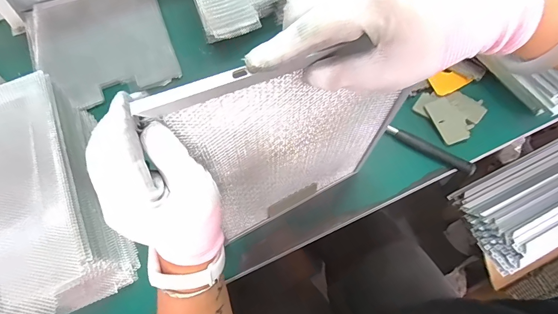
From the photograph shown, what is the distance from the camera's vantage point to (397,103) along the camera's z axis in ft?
1.238

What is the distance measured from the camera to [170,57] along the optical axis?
26.60 inches

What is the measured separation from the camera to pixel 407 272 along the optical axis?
588 mm

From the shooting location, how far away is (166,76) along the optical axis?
2.148 ft

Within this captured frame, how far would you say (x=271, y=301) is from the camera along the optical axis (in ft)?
1.789

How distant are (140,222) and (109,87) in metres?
0.530

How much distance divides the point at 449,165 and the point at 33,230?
632 mm

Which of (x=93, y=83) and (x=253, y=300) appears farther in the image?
(x=93, y=83)

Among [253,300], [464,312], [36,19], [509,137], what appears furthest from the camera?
[36,19]

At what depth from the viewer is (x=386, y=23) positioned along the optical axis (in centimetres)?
19.3

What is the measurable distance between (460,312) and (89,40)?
0.783 m

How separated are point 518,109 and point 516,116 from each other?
1.3cm

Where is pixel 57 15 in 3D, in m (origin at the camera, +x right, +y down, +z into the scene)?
(-0.493, -0.313, 0.714)

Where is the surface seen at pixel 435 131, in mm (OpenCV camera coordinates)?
(275, -44, 599)

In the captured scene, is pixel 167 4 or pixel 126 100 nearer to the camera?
pixel 126 100

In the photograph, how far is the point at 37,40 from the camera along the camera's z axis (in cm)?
69.2

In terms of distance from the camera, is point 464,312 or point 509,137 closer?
point 464,312

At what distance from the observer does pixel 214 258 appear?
0.913 ft

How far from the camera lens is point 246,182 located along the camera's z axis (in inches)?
14.53

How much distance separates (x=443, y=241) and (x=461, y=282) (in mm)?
201

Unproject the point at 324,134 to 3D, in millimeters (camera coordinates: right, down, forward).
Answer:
(49, -24, 362)

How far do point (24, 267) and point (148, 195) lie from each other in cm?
32.8

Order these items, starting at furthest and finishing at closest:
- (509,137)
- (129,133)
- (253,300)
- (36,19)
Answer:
1. (36,19)
2. (509,137)
3. (253,300)
4. (129,133)
